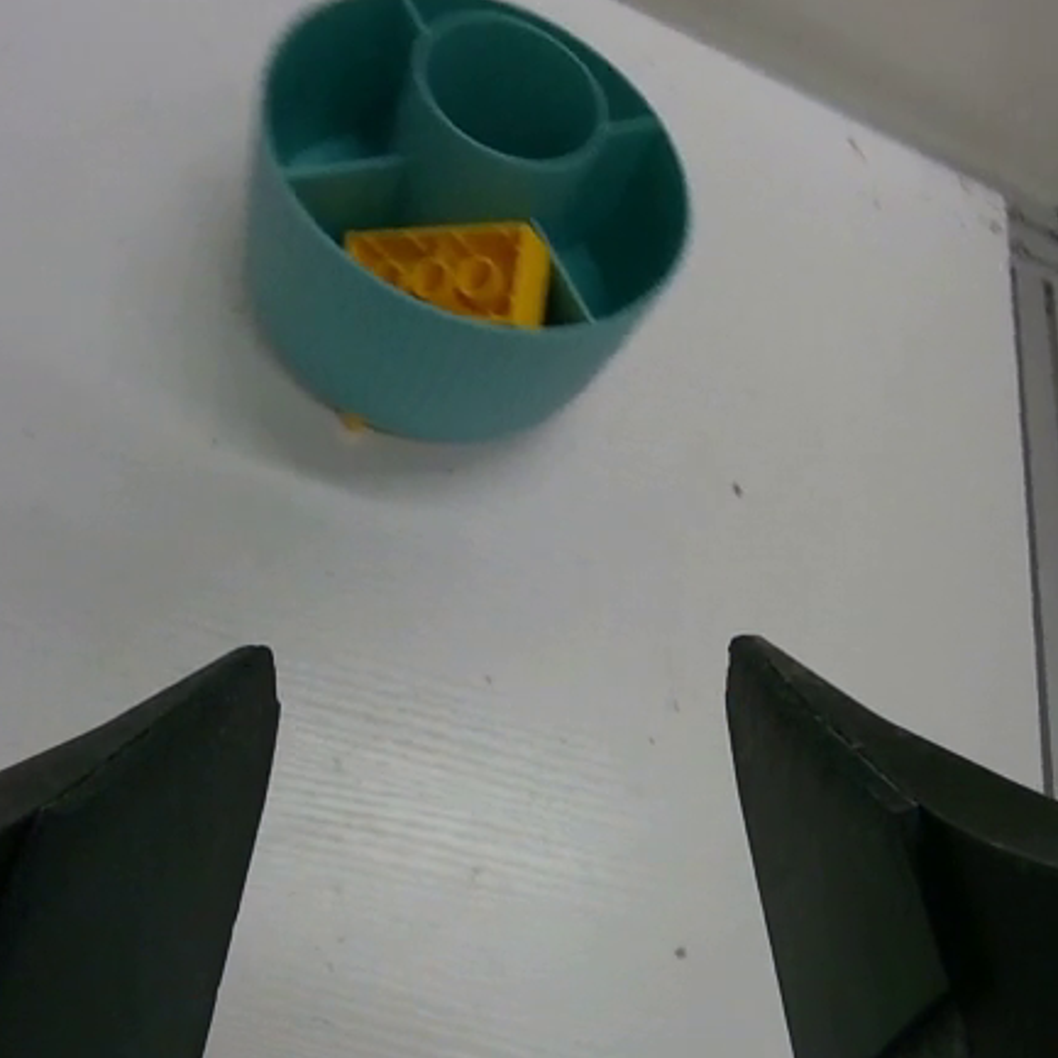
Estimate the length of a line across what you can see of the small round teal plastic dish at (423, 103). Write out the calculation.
Actual span ≈ 14.6 cm
Opposite edges: (250, 189), (683, 245)
Apparent span = sqrt((683 - 250)^2 + (245 - 189)^2) = 437 px
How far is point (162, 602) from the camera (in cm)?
31.6
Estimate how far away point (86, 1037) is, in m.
0.086
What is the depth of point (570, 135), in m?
0.322
